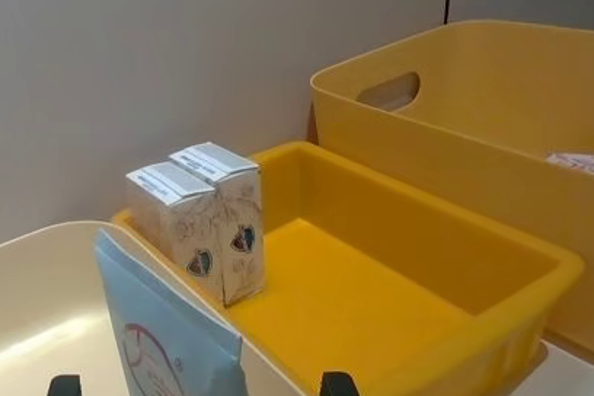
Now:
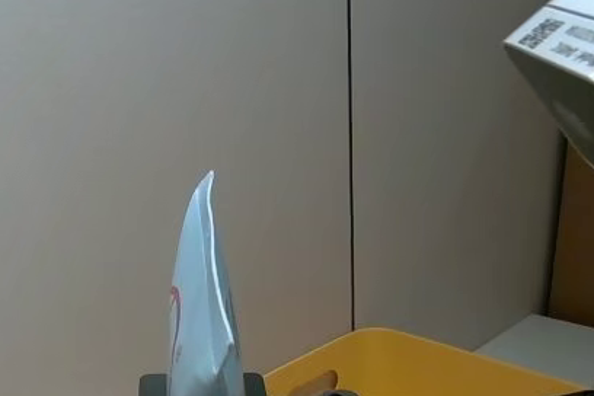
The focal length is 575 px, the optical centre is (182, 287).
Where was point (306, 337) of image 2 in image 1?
[386, 23]
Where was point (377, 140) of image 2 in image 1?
out of view
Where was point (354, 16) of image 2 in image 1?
out of view
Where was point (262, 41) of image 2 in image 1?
out of view
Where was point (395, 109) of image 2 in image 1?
out of view
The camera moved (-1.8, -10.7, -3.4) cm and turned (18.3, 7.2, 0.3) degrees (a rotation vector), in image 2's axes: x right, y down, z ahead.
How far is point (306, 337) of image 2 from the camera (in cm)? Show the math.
Match in image 1: (386, 23)
Lens distortion: small
Corrected for the turn = (386, 23) rotated by (-18.3, -7.2, -0.3) degrees = (293, 227)
Parallax in y = 227 - 337 = -110 px
Pixels from centre = 227 - 287 = -60 px
Depth = (focal length * move down - pixels from centre * move ahead) / parallax = (575 * (-10.7) - (-60) * (-3.4)) / (-110) = (-6152.5 - 204) / (-110) = -6356.5 / (-110) = 57.8 cm
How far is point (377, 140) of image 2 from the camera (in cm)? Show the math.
Match in image 1: out of view, so can't triangulate
Estimated depth: about 56.8 cm
